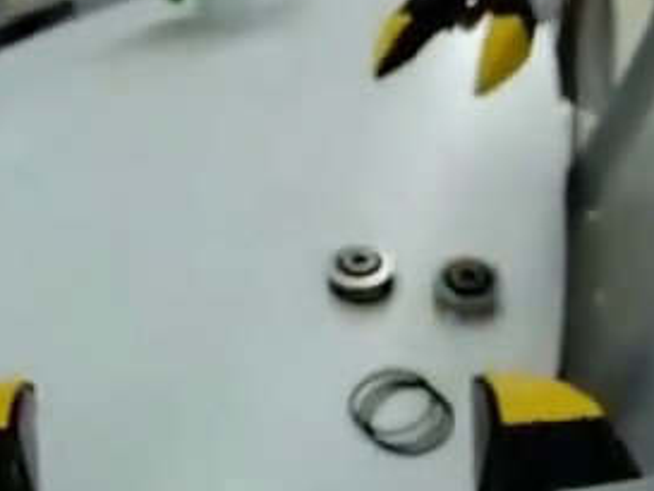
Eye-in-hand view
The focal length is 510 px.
What's the z-distance of the point at (152, 432) from the camera?
25 centimetres

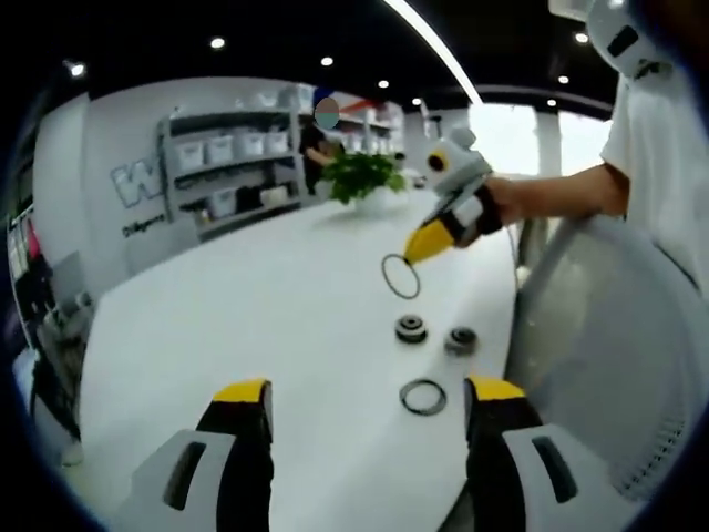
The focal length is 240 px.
What's the z-distance of the point at (381, 147) from the camera?
378 centimetres

